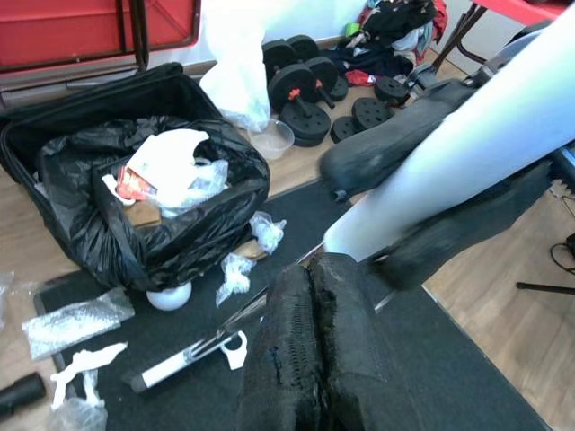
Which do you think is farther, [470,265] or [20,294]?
[470,265]

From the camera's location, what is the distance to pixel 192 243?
2.575 feet

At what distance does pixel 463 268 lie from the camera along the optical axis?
116.6 cm

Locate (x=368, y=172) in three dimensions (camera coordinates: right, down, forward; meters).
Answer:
(0.026, -0.014, 0.124)

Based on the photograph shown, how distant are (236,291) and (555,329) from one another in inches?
39.53

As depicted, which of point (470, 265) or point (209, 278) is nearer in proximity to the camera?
point (209, 278)

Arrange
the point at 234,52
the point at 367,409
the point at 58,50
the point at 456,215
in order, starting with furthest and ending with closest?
1. the point at 234,52
2. the point at 58,50
3. the point at 456,215
4. the point at 367,409

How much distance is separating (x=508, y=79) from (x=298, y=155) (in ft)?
3.683

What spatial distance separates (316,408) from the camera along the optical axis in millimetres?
62

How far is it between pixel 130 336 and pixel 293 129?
0.786 meters

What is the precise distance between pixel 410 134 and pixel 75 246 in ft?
2.121

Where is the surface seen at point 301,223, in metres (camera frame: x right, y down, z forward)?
(0.024, 0.026, 1.041)

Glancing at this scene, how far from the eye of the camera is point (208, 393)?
71.4cm

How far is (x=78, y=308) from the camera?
2.390 feet

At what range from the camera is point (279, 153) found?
3.879ft

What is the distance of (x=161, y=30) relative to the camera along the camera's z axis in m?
1.015

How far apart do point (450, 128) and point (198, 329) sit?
76.0 centimetres

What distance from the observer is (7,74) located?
0.828 m

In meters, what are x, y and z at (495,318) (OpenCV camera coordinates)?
(0.607, 0.313, 1.087)

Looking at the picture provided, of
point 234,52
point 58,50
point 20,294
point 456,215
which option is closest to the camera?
point 456,215

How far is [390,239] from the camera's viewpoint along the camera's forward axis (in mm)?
141

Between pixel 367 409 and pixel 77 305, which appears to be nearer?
pixel 367 409

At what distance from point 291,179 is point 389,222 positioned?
39.95 inches
